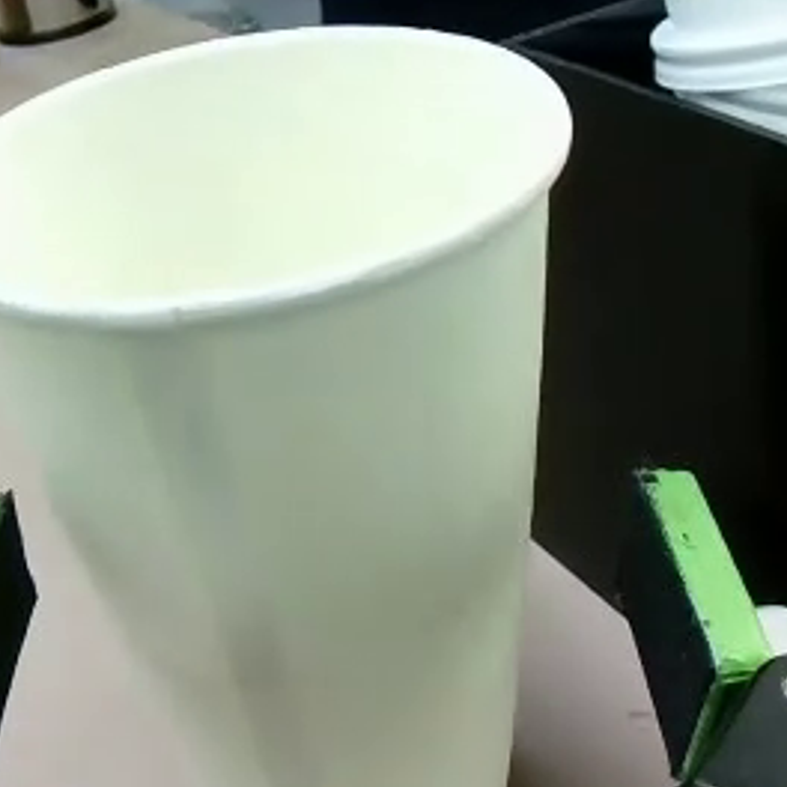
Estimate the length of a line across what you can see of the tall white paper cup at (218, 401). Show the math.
Actual size ≈ 11.4 cm
Endpoints: (185, 748), (254, 39)
Size in pixels = sqrt((254 - 185)^2 + (748 - 39)^2) = 712 px
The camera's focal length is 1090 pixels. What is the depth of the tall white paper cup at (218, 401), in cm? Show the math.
Distance from the camera = focal length * actual size / size in pixels = 1090 * 11.4 / 712 = 17.5 cm
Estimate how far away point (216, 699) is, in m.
0.147
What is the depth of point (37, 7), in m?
0.807
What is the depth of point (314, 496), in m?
0.122
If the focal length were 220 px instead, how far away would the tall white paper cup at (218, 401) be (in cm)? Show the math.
Distance from the camera = focal length * actual size / size in pixels = 220 * 11.4 / 712 = 3.5 cm
